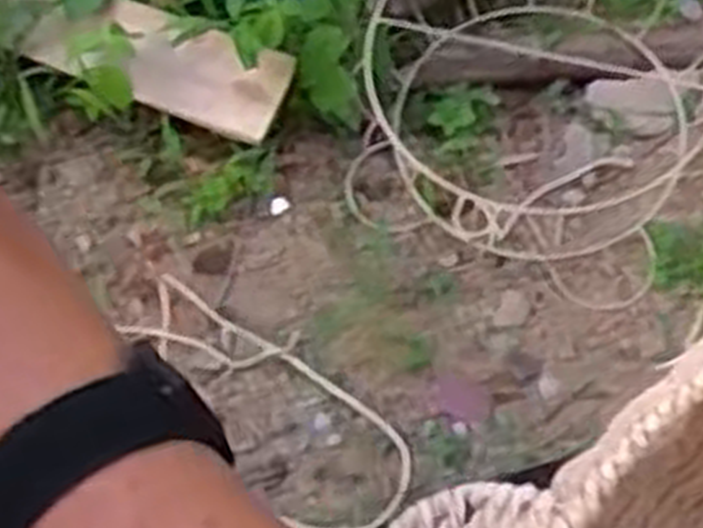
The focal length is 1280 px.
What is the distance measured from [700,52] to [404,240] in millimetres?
321

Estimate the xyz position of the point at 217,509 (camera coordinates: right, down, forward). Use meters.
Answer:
(-0.029, 0.054, 0.287)

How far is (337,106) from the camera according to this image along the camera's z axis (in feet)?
3.540

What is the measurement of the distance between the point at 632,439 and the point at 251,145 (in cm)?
78.8

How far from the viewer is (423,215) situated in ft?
3.606

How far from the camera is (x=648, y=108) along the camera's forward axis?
114.3cm

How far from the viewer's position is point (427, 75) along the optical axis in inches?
45.05

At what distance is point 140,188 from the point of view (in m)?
1.152

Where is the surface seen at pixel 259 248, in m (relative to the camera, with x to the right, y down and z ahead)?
(-0.078, -0.014, 1.093)

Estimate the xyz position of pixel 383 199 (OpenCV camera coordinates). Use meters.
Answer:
(0.028, -0.056, 1.116)

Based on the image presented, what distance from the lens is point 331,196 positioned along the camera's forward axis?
44.12 inches

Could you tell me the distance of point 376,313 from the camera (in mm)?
1057

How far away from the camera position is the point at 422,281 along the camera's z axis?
1067 millimetres

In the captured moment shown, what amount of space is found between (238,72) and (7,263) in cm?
80.9

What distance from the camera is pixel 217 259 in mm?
1084

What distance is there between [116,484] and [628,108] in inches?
36.86
